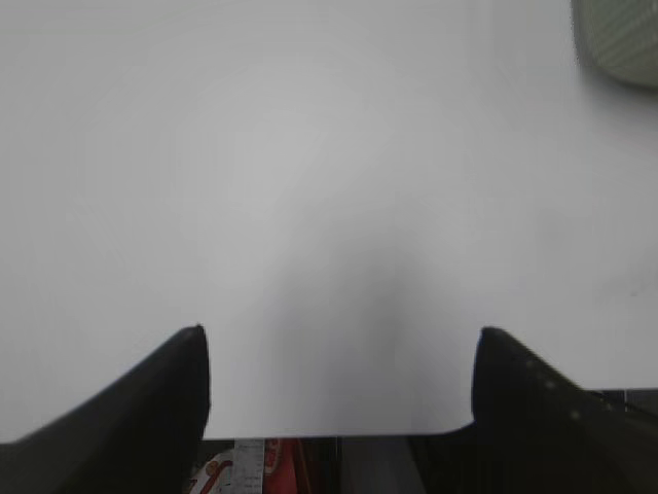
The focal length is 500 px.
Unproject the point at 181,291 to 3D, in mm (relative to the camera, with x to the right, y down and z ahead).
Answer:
(-86, 36, 297)

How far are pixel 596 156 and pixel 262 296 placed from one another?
21.0cm

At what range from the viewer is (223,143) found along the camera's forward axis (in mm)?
300

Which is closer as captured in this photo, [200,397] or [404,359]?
[200,397]

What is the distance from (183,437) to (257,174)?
211 mm

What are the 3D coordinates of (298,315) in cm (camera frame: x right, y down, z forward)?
(-1.8, 5.0, 29.9)

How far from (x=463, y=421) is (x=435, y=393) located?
0.022m

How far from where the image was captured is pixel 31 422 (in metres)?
0.299

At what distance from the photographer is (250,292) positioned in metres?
0.300

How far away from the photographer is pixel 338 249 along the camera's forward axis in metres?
0.300

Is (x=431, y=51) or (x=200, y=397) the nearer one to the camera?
(x=200, y=397)

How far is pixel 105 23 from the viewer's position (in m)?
0.298

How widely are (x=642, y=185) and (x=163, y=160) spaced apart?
27.8 cm

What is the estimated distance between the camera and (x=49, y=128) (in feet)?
0.977

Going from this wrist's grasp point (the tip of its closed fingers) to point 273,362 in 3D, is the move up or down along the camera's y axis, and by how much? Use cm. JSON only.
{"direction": "down", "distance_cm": 4.6}

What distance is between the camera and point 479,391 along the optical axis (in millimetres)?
113

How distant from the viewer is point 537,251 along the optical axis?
11.58 inches

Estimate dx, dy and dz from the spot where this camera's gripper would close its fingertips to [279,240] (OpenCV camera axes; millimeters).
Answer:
(-32, -26, 179)

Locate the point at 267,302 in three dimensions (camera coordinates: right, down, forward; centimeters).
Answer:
(-3.6, 4.3, 29.9)

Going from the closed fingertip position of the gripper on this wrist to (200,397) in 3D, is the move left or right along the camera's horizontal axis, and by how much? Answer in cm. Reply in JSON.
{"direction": "left", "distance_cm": 3.1}

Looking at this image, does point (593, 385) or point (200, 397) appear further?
point (593, 385)

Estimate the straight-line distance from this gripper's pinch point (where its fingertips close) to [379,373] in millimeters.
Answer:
188

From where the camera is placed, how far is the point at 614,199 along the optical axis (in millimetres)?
296

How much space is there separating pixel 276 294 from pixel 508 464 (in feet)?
0.693

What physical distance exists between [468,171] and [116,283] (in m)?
0.215
